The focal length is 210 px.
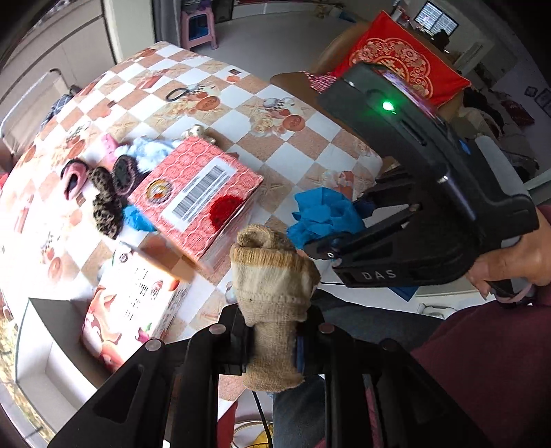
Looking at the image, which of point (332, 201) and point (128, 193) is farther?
point (128, 193)

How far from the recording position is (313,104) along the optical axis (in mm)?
557

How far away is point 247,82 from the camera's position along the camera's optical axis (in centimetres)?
38.8

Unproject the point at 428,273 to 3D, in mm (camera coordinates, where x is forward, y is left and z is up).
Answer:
(75, -72, -17)

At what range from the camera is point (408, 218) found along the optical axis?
0.331ft

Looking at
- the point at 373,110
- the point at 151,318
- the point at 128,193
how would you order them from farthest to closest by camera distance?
the point at 128,193
the point at 151,318
the point at 373,110

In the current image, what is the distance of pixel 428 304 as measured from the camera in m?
0.883

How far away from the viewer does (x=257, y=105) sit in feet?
1.221

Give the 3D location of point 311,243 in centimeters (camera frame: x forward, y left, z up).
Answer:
(17.6, -3.5, -0.7)

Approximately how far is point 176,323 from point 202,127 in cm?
28.4

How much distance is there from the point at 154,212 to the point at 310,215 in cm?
12.1

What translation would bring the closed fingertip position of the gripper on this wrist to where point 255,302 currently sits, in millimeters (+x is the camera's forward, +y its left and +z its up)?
(-51, 5, 9)

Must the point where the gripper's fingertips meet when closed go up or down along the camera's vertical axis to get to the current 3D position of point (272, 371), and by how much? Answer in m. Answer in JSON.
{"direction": "down", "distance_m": 0.021}

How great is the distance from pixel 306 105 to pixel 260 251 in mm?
433

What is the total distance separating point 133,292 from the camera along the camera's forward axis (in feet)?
0.626

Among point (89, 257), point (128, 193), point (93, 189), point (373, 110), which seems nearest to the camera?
point (373, 110)

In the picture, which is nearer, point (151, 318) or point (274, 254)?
point (274, 254)

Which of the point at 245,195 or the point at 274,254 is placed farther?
the point at 245,195

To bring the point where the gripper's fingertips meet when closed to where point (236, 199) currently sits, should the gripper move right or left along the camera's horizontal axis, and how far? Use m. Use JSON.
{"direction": "left", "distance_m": 0.025}

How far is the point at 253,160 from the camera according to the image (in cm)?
33.7

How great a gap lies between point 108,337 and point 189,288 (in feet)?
0.437

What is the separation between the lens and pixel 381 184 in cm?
16.4

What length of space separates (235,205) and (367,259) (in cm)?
9.6

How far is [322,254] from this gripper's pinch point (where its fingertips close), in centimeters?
6.3

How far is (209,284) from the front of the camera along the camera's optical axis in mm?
274

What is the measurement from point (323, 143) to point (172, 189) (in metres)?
0.324

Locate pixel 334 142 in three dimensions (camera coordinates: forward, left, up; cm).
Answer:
(37.9, -12.8, 18.4)
